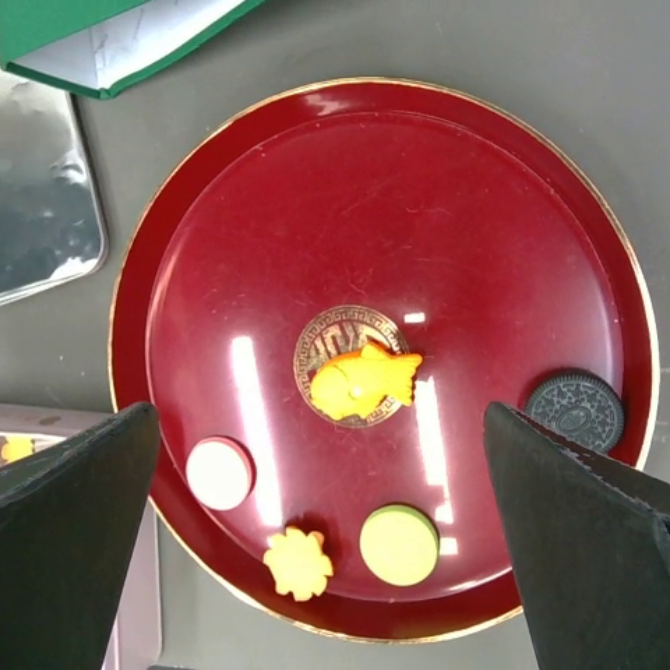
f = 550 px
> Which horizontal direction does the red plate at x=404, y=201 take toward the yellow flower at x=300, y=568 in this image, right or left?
left
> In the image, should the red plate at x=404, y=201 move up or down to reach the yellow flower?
down
